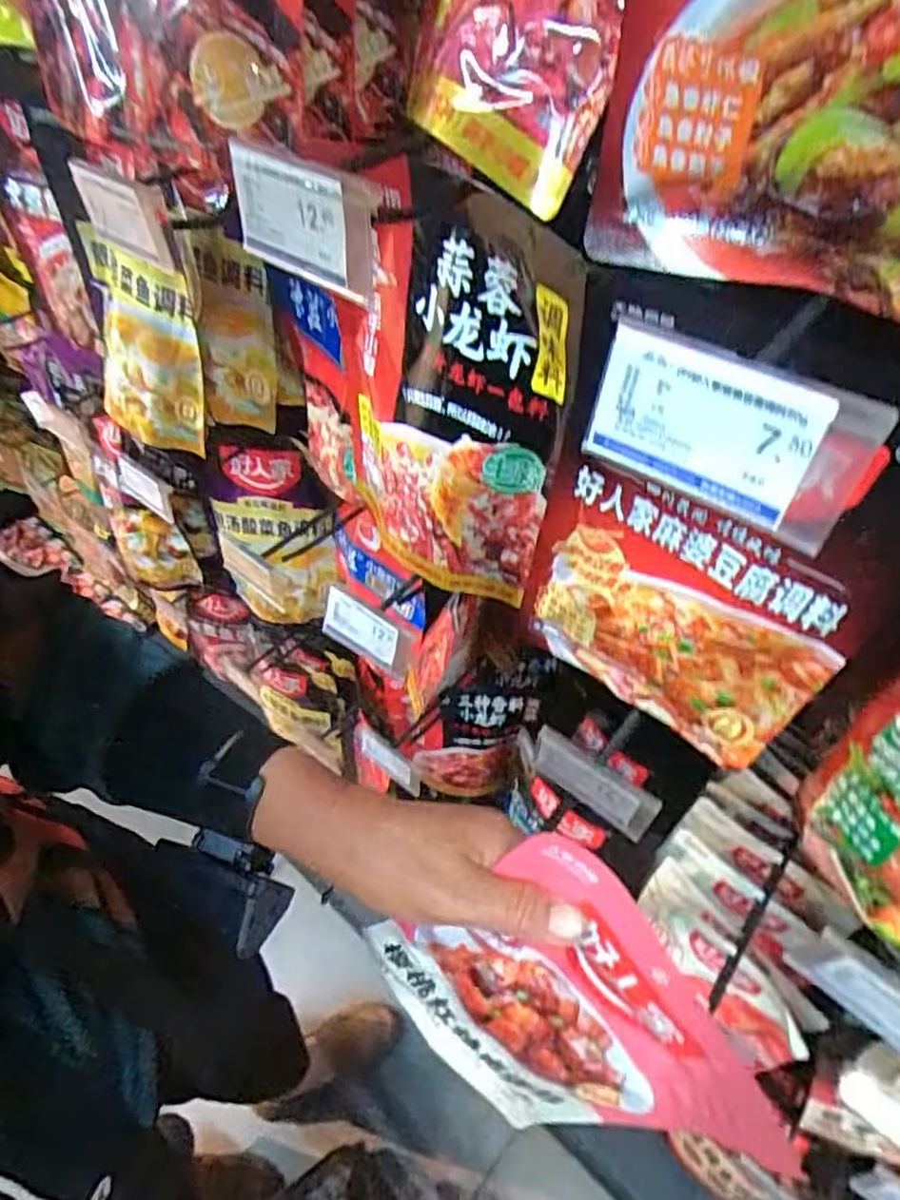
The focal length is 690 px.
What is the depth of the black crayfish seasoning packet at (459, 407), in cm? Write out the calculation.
Edge pixels: (479, 186), (457, 592)
Physical size ≈ 25.1 cm
Apparent size = √((479 − 457)² + (592 − 186)²) = 407 px
Depth = focal length × physical size / apparent size = 690 × 25.1 / 407 = 42.6 cm
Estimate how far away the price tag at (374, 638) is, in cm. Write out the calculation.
Edge pixels: (325, 606), (410, 659)
Physical size ≈ 7.2 cm
Apparent size = √((410 − 325)² + (659 − 606)²) = 100 px
Depth = focal length × physical size / apparent size = 690 × 7.2 / 100 = 49.7 cm
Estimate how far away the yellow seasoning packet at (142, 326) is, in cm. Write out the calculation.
Edge pixels: (80, 225), (203, 456)
Physical size ≈ 24.2 cm
Apparent size = √((203 − 80)² + (456 − 225)²) = 262 px
Depth = focal length × physical size / apparent size = 690 × 24.2 / 262 = 63.7 cm
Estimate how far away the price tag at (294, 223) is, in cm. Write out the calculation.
Edge pixels: (230, 139), (367, 306)
Physical size ≈ 8.8 cm
Apparent size = √((367 − 230)² + (306 − 139)²) = 216 px
Depth = focal length × physical size / apparent size = 690 × 8.8 / 216 = 28.1 cm
